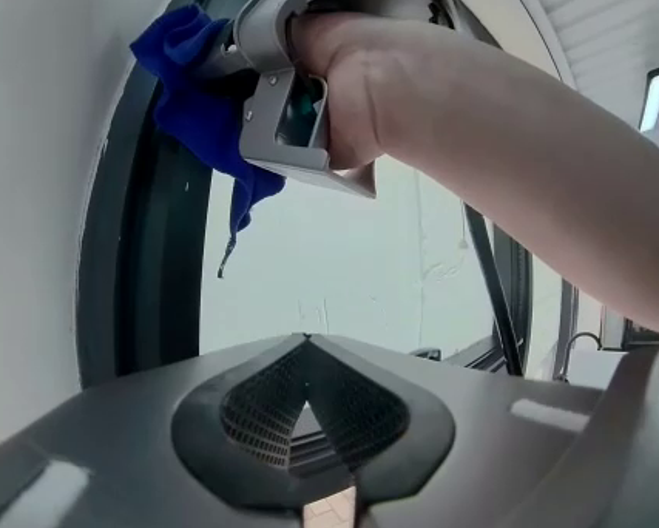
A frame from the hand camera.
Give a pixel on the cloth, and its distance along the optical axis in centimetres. <192, 99>, 13.0 centimetres
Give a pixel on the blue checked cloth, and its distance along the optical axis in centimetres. not found
